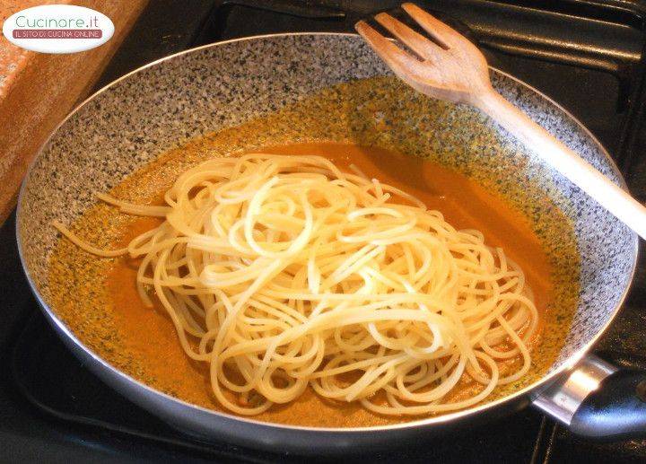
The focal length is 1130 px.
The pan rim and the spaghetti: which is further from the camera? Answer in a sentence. I'd go with the spaghetti.
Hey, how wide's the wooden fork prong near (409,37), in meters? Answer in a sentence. My estimate is 0.008 m.
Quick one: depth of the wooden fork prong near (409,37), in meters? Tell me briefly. 0.585 m.
